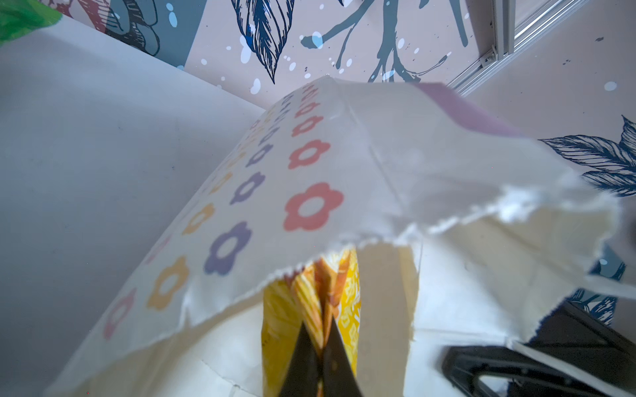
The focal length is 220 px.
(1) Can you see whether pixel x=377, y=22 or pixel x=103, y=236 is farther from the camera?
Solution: pixel x=377, y=22
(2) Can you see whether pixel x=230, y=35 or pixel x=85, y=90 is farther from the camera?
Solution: pixel x=230, y=35
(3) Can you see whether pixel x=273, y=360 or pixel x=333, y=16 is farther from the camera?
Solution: pixel x=333, y=16
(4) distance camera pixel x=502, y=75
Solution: 54.7 cm
